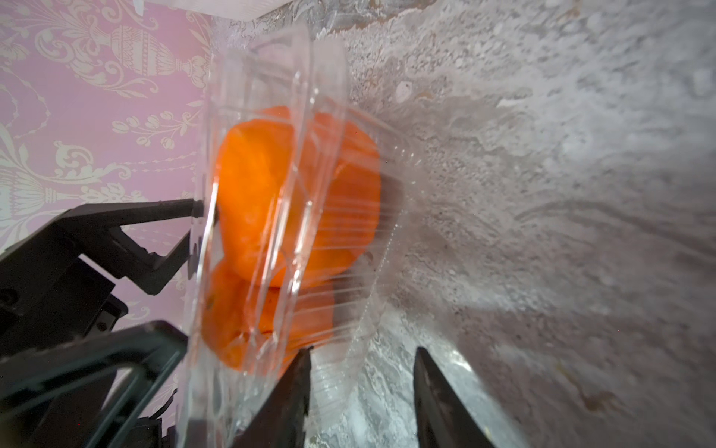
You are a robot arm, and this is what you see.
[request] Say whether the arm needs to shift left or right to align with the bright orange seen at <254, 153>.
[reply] left
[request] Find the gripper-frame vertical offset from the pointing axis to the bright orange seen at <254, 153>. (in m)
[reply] up by 0.068 m
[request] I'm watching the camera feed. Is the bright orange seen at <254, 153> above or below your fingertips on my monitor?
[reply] above
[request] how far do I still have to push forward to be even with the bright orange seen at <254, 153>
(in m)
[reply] 0.024 m
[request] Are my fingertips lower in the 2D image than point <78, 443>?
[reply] no
